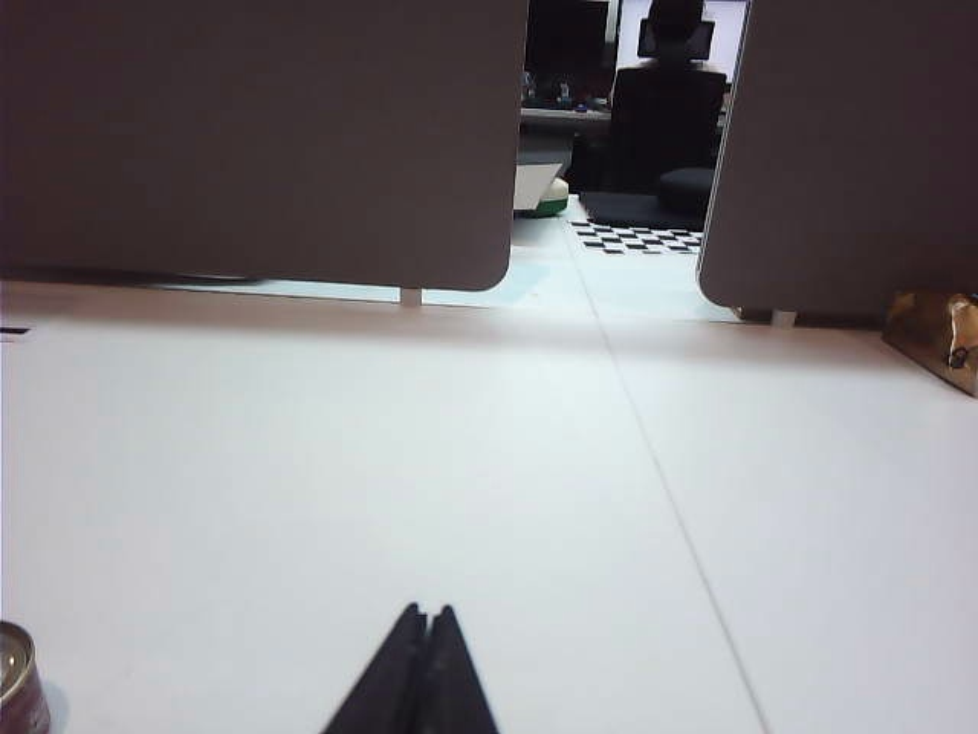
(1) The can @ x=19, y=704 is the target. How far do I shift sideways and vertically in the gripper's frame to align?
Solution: 16.2 centimeters left and 14.8 centimeters down.
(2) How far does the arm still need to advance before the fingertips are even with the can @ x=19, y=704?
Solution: 8.0 centimeters.
